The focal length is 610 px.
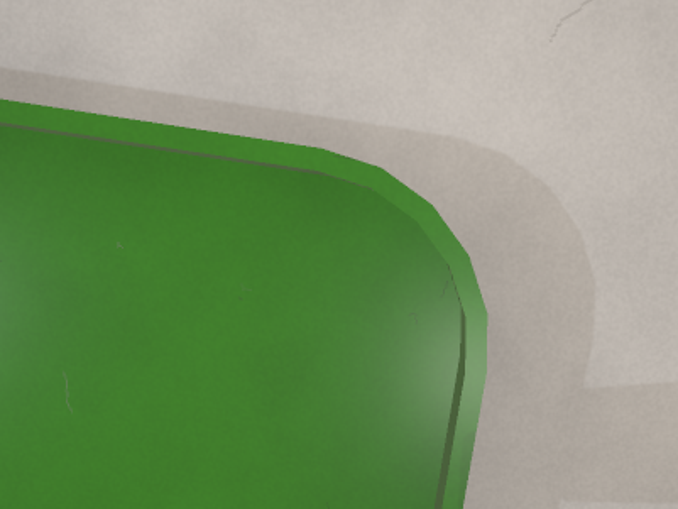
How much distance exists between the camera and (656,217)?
99 millimetres

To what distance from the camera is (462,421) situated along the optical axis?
9.0cm

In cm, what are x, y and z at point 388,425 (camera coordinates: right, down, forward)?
(0.9, 3.0, 10.4)

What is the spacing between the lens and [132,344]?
0.11 meters

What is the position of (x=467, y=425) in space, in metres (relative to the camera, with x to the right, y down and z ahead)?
(0.020, 0.026, 0.090)

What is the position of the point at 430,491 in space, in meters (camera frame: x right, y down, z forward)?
(0.016, 0.042, 0.104)

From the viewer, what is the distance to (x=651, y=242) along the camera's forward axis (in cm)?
9.9

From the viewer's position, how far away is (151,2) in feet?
0.36

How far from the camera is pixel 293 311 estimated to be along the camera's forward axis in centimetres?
10.5

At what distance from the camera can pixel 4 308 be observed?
11.2cm

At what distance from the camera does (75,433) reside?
0.11m

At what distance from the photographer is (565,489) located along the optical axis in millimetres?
104
